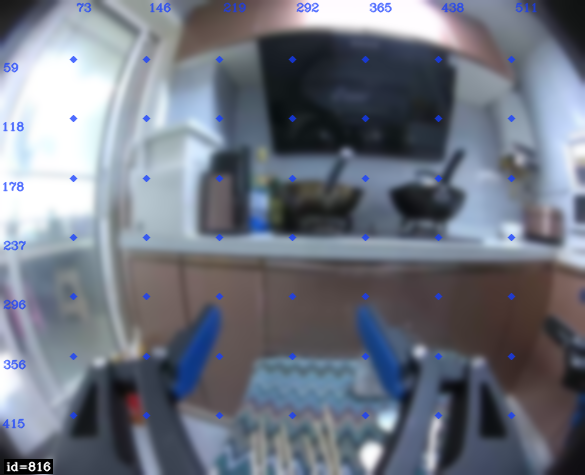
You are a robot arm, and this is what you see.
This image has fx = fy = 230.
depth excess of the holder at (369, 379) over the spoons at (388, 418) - 2.9 inches.
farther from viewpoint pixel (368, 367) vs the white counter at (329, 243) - The white counter at (329, 243).
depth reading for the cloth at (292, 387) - 18.1 inches.
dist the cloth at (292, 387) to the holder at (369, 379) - 7.2 inches.
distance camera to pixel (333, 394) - 16.9 inches.
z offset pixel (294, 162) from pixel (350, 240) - 21.7 inches.
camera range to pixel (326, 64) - 25.8 inches.
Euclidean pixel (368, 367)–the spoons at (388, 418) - 5.1 inches.
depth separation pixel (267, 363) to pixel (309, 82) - 5.9 inches.
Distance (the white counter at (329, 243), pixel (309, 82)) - 25.7 inches.
